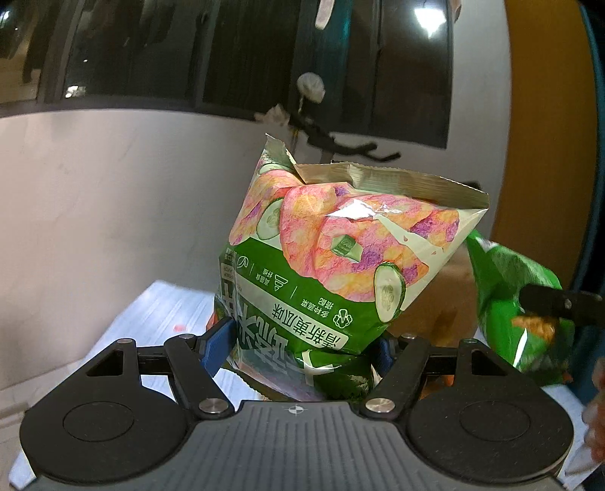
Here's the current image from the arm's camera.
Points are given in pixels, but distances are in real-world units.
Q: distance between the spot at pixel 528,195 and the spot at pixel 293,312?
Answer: 78.2 centimeters
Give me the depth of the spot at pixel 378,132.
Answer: That's 149.6 centimeters.
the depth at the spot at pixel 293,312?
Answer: It's about 10.5 centimeters away.
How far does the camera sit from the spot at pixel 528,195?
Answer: Close to 56.1 centimeters.
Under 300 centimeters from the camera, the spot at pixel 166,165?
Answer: yes
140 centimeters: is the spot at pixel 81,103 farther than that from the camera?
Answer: no
